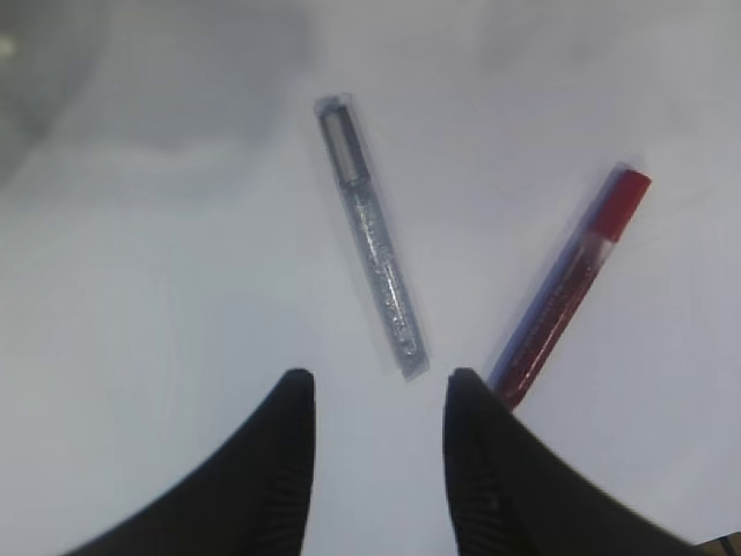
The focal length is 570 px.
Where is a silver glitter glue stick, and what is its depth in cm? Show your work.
Pixel: (356, 188)
Opposite edges: (328, 97), (416, 375)
Apparent size = sqrt((416 - 328)^2 + (375 - 97)^2) = 292 px
Physical size: about 13.4 cm
Distance = focal length * physical size / apparent size = 570 * 13.4 / 292 = 26.2 cm
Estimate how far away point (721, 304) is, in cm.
29.5
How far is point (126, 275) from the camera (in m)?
0.24
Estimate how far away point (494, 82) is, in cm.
24.7
